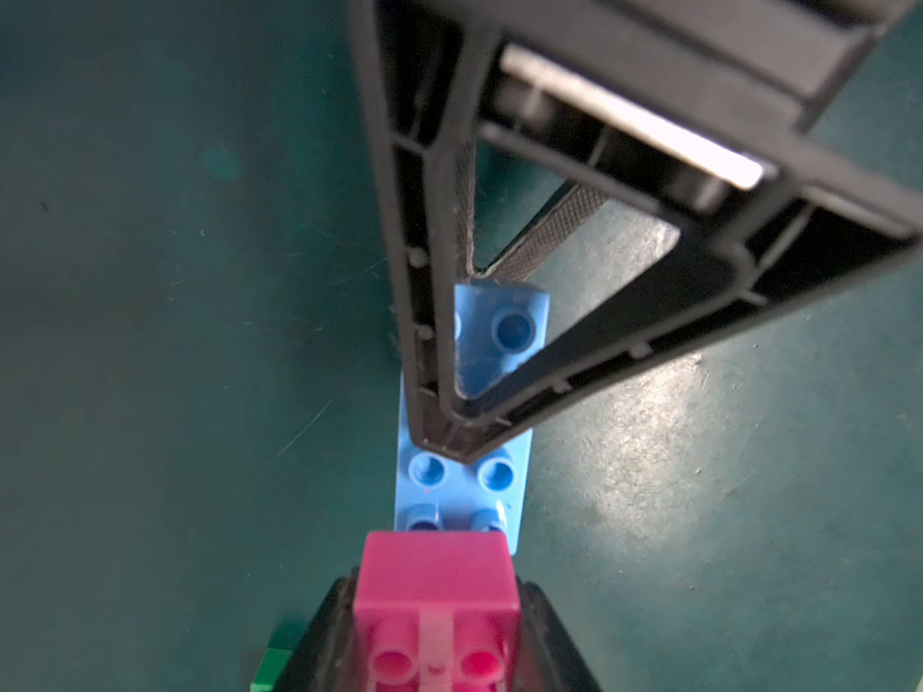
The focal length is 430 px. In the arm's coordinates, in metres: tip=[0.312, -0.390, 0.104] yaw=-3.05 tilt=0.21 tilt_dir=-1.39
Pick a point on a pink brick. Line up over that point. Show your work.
Pink brick: at (437, 631)
Where the gripper would land: (442, 609)
Gap right in the image ≈ 0.000 m
Gap up in the image ≈ 0.007 m (measured in the arm's xy plane; from this camera angle, the point appears below the landing spot)
Image right, in the arm's axes = (cos(yaw), sin(yaw)) = (cos(-3.05), sin(-3.05)) = (-0.996, -0.091)
Image up, in the arm's axes = (-sin(yaw), cos(yaw)) = (0.091, -0.996)
Move = gap right * image right + gap up * image up = 0.000 * (-0.996, -0.091) + 0.007 * (0.091, -0.996) = (0.001, -0.007) m
New position = tip + move = (0.312, -0.390) + (0.001, -0.007) = (0.313, -0.397) m
Length of the move = sqrt(0.001^2 + (-0.007)^2) = 0.007 m
Lined up already (within 0.02 m)? 0.007 < 0.02, so yes
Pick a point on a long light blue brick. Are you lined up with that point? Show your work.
Long light blue brick: at (461, 485)
Where the gripper would land: (442, 609)
Gap right in the image ≈ 0.005 m
Gap up in the image ≈ 0.018 m
Image right, in the arm's axes = (cos(yaw), sin(yaw)) = (cos(-3.05), sin(-3.05)) = (-0.996, -0.091)
Image up, in the arm's axes = (-sin(yaw), cos(yaw)) = (0.091, -0.996)
Move = gap right * image right + gap up * image up = 0.005 * (-0.996, -0.091) + 0.018 * (0.091, -0.996) = (-0.003, -0.018) m
New position = tip + move = (0.312, -0.390) + (-0.003, -0.018) = (0.309, -0.408) m
Length of the move = sqrt((-0.003)^2 + (-0.018)^2) = 0.018 m
Lined up (within 0.02 m)? 0.018 < 0.02, so yes
